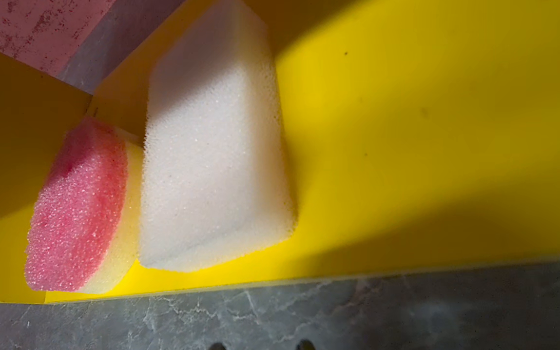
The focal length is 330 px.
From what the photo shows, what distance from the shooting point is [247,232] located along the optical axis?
0.374 ft

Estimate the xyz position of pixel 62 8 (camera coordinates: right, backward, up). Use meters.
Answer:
(-0.321, -0.455, 0.229)

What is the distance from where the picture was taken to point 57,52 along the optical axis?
52.4cm

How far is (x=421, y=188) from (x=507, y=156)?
2.2 cm

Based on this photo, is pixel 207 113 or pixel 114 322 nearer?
pixel 207 113

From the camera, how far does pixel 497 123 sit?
0.313 feet

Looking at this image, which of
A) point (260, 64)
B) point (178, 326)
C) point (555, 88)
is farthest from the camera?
point (178, 326)

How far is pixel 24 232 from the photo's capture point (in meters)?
0.27

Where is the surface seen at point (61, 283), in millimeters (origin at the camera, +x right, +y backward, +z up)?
(-124, -176, -58)

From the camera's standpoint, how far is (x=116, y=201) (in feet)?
0.58

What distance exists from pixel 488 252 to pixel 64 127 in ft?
1.15

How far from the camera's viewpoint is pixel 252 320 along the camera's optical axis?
14.3 centimetres

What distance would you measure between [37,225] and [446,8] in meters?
0.25

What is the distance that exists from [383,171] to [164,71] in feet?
0.41

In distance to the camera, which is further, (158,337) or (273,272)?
(158,337)

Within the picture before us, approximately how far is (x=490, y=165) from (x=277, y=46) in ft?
0.35

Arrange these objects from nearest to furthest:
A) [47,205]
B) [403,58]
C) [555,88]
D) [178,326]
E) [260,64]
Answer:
[555,88] < [403,58] < [260,64] < [178,326] < [47,205]

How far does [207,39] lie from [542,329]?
15.4 centimetres

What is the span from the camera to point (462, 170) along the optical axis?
0.321 ft

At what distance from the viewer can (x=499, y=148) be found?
0.307ft

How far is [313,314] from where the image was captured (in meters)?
0.13

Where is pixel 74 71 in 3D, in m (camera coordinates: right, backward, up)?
(-0.300, -0.452, 0.141)
